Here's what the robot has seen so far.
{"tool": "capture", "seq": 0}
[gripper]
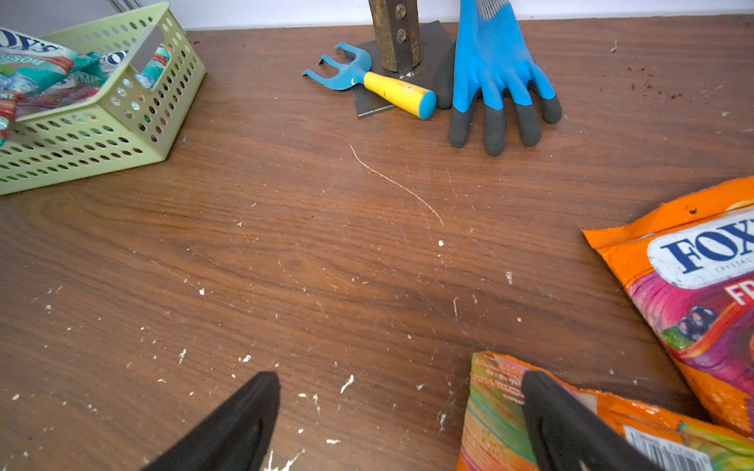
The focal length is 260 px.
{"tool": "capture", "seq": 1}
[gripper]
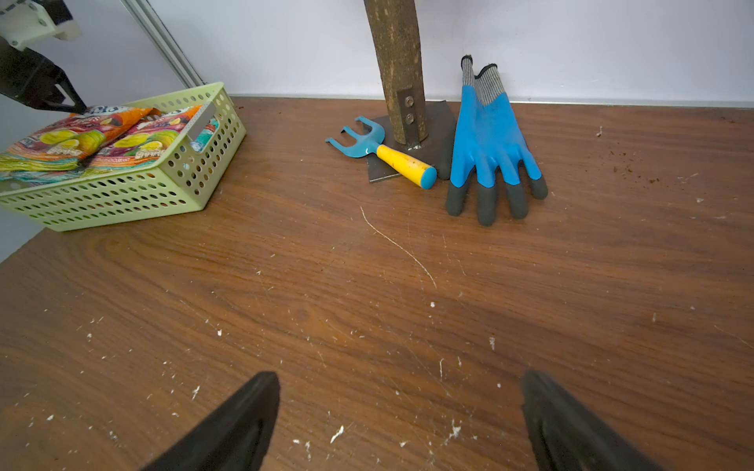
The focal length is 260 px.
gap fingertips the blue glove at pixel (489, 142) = 307 mm
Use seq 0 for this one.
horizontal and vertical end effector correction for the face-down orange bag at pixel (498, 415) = right: 62 mm, down: 65 mm
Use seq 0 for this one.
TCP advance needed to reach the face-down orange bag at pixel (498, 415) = 31 mm
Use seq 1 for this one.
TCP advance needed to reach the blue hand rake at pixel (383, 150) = 313 mm
